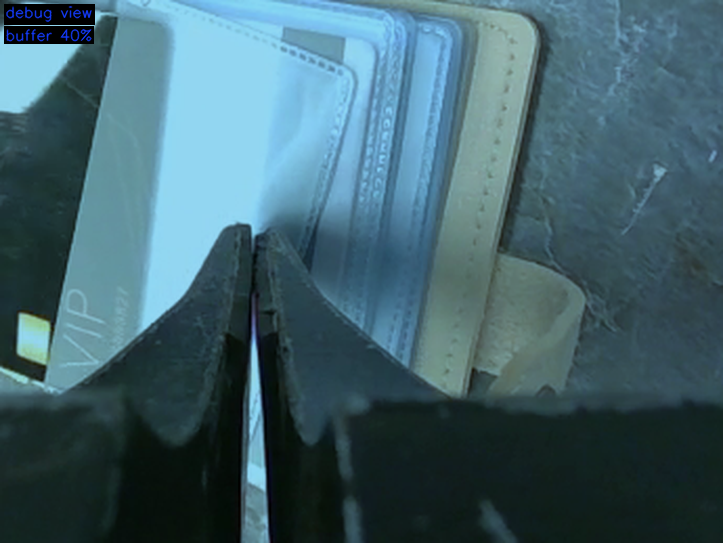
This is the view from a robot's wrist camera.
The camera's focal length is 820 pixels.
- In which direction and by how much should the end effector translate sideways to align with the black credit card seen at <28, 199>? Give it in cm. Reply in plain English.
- Measured left/right from the fingertips, the black credit card seen at <28, 199> sits 5.0 cm to the left.
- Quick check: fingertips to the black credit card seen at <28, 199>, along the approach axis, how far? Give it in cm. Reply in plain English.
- Along the tool axis, the black credit card seen at <28, 199> sits beyond the tool tip by 2.5 cm.
